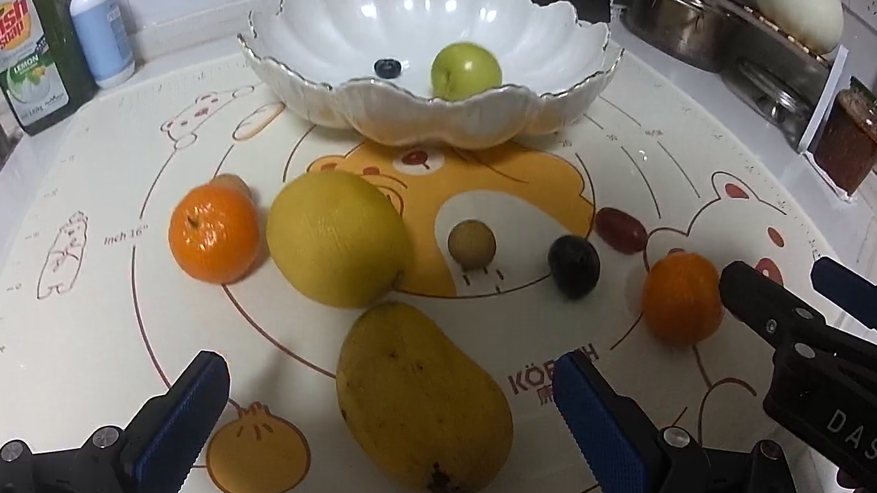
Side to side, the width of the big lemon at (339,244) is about 0.050 m.
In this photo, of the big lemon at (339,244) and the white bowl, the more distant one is the white bowl.
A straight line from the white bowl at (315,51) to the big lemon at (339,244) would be 0.251 m long.
